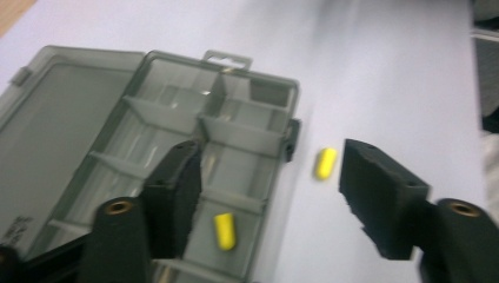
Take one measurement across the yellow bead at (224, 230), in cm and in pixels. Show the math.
True size: about 2.5 cm
Edges: (223, 213), (227, 250)
Apparent size = sqrt((227 - 223)^2 + (250 - 213)^2) = 37 px
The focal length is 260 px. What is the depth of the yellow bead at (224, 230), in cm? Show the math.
Distance = focal length * true size / apparent size = 260 * 2.5 / 37 = 17.6 cm
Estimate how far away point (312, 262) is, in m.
0.185
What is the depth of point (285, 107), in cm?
23.1
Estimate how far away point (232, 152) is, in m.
0.219
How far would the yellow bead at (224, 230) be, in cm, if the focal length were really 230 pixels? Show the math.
Distance = focal length * true size / apparent size = 230 * 2.5 / 37 = 15.5 cm
